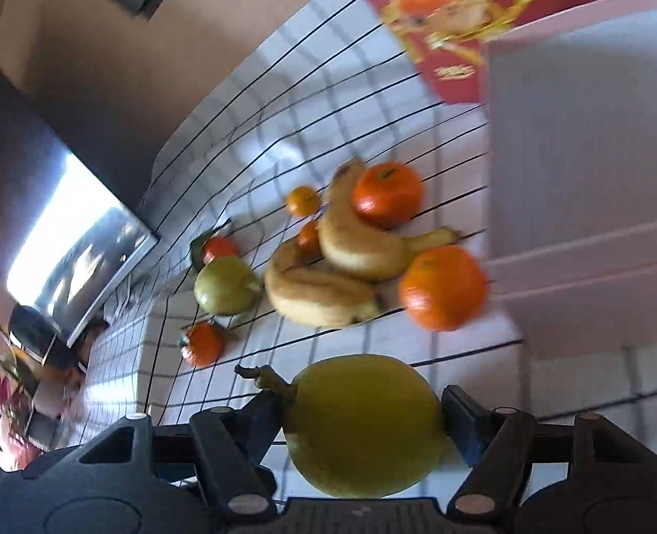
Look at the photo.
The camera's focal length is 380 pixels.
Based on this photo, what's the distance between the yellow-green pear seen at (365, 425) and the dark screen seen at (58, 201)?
approximately 0.58 metres
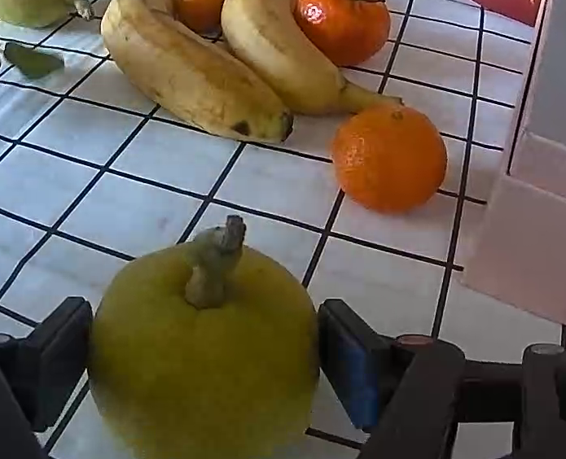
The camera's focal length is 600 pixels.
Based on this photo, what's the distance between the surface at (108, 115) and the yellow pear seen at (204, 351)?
approximately 0.19 metres
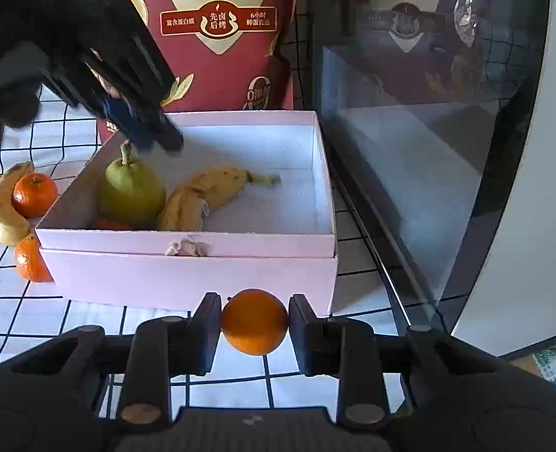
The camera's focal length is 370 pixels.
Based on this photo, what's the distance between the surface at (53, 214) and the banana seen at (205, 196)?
approximately 0.13 metres
